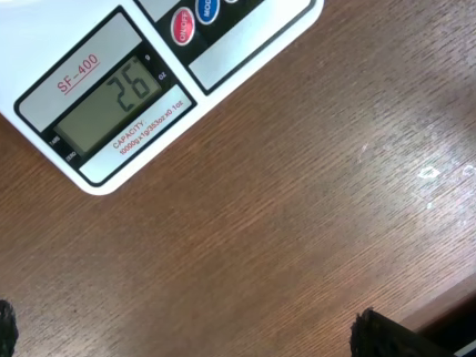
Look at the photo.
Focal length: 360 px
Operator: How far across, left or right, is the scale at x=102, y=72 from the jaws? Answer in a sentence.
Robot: The left/right gap between the gripper fingers and the scale measures 4.0 centimetres to the left.
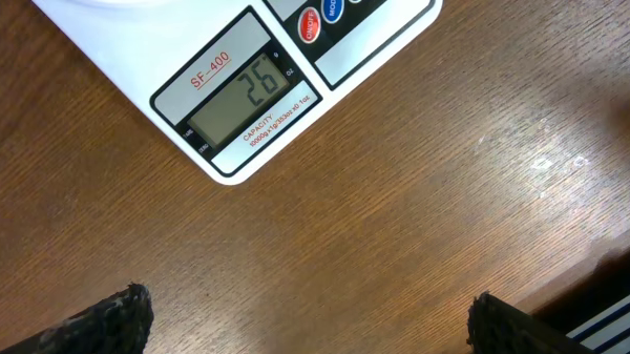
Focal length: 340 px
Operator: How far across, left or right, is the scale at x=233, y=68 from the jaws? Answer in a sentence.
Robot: The left/right gap between the gripper fingers and the scale measures 4.0 centimetres to the left.
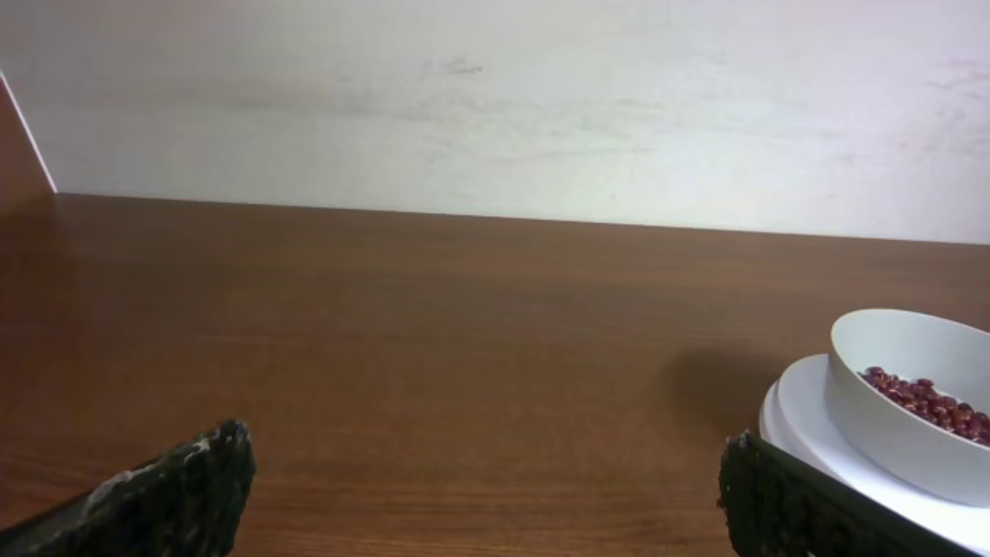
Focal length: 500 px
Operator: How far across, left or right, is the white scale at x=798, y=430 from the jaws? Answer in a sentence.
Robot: The left/right gap between the gripper fingers and the white scale measures 17.4 centimetres to the right.
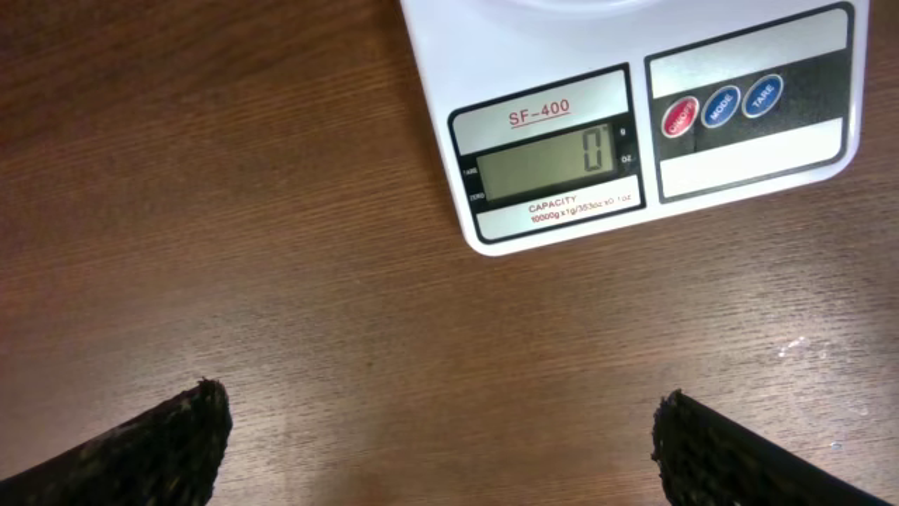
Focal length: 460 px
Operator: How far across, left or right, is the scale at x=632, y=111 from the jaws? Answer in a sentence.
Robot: The left/right gap between the gripper fingers and the scale measures 6.9 centimetres to the right.
